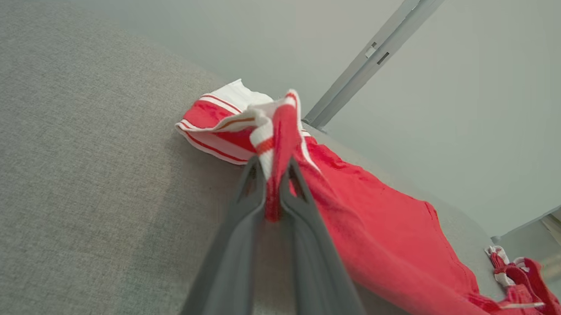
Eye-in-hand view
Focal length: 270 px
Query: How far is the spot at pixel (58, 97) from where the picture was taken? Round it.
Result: 19cm.
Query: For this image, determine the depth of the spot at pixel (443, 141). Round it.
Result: 86cm.
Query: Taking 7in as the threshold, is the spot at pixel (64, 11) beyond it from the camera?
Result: Yes.
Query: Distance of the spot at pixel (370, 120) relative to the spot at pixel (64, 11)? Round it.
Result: 73cm.
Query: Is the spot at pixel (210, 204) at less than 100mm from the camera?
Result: No.
